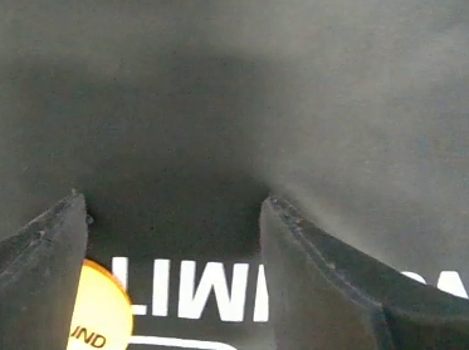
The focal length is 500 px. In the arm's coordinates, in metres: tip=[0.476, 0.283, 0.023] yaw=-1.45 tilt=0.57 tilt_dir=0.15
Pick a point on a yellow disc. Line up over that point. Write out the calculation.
Yellow disc: pixel (102, 324)
Going straight down, the gripper lands at: (172, 202)
Gap right in the image ≈ -0.024 m
Gap up in the image ≈ -0.044 m
Image right, in the arm's axes = (cos(yaw), sin(yaw)) = (cos(-1.45), sin(-1.45)) = (0.121, -0.993)
Image up, in the arm's axes = (-sin(yaw), cos(yaw)) = (0.993, 0.121)
Move = gap right × image right + gap up × image up = -0.024 × (0.121, -0.993) + (-0.044) × (0.993, 0.121) = (-0.047, 0.019) m
Goal = tip + move = (0.476, 0.283) + (-0.047, 0.019) = (0.429, 0.302) m
Length of the move = √((-0.047)² + 0.019²) = 0.051 m
Lined up before the move (within 0.02 m)? 0.051 ≥ 0.02, so no
